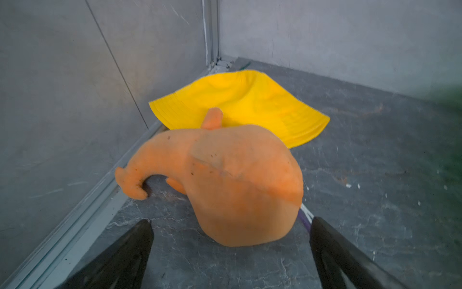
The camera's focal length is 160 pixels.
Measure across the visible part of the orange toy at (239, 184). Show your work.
Physical span ≈ 17.8 cm
Endpoints: (151, 138), (297, 214)
Span in pixels = √((297 − 151)² + (214 − 138)²) = 165 px
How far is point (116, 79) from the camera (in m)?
0.234
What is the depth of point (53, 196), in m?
0.197
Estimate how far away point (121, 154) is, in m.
0.275
